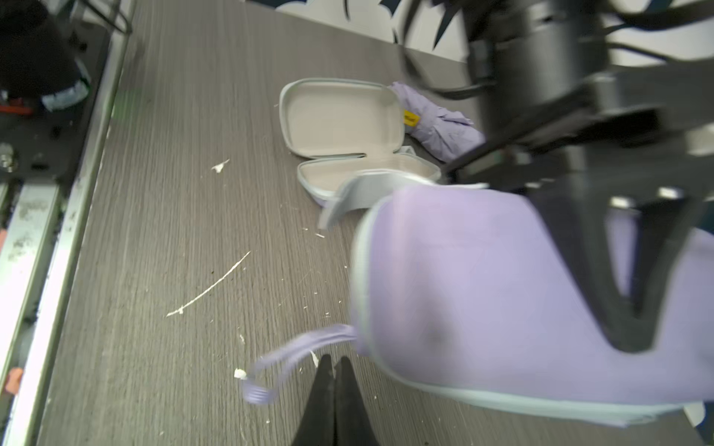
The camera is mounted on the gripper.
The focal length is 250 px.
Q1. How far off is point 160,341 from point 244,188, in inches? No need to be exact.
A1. ~6 in

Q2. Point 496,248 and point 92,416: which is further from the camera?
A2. point 92,416

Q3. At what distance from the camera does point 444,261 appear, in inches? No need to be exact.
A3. ~4 in

